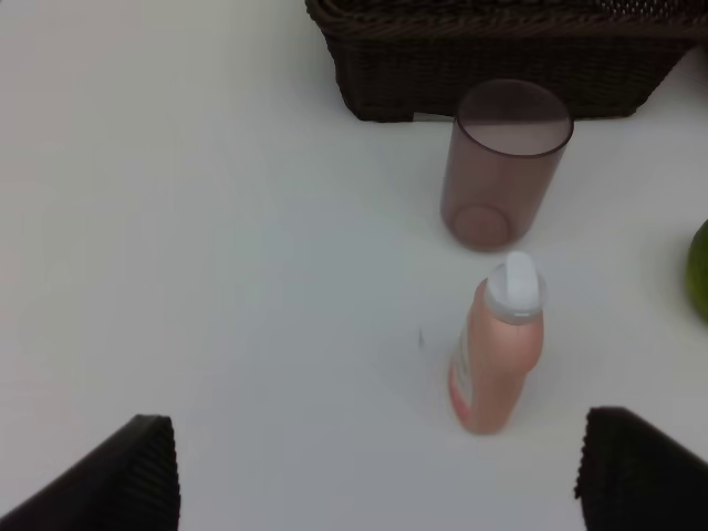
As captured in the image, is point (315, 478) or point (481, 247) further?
point (481, 247)

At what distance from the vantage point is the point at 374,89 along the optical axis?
0.495m

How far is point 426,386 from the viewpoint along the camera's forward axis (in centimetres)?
40.8

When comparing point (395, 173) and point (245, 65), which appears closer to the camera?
point (395, 173)

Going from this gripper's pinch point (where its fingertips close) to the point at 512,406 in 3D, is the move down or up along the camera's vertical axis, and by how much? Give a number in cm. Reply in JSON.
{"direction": "down", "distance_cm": 4.3}

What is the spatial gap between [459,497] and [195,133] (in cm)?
32.8

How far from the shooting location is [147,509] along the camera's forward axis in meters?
0.108

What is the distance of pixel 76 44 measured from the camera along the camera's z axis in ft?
1.867

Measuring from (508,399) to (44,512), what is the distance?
28.6 cm

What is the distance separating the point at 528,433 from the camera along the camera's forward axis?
1.293 feet

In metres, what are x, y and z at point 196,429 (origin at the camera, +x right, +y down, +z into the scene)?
(-0.094, 0.091, 0.387)

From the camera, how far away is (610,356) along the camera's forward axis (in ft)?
1.394

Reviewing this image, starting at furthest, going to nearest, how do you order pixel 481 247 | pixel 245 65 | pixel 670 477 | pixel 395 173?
pixel 245 65 > pixel 395 173 > pixel 481 247 > pixel 670 477

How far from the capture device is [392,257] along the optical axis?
18.15 inches

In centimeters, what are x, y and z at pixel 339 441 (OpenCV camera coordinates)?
(-1.2, 9.9, 38.6)

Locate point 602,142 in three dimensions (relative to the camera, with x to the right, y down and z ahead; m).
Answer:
(0.191, -0.101, 0.532)

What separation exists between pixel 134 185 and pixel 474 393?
0.951 ft

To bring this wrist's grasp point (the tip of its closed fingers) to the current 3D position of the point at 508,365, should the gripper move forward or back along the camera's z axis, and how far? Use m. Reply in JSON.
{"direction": "forward", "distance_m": 0.186}

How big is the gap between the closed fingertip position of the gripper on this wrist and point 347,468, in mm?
267

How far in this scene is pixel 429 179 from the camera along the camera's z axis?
1.649ft

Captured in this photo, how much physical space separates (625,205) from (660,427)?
0.171 metres

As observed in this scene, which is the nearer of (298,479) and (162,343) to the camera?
(298,479)

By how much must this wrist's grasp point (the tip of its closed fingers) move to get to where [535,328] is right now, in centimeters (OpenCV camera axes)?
(7.6, -0.4, 18.0)

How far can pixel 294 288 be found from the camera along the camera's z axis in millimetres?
444

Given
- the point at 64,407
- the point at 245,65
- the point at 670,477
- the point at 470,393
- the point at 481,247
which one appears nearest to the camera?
the point at 670,477

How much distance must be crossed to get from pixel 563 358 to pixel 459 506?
11.7cm

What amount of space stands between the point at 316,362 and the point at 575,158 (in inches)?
10.35
